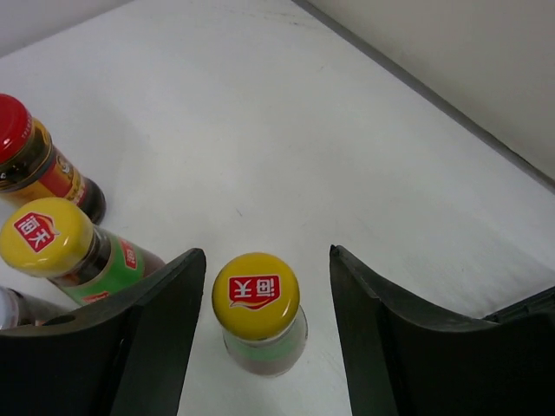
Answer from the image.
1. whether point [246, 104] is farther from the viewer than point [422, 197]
Yes.
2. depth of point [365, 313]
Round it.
3 inches.
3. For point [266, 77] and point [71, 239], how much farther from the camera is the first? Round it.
12 inches.
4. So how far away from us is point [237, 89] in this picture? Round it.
17 inches.
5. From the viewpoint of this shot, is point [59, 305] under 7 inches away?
No.
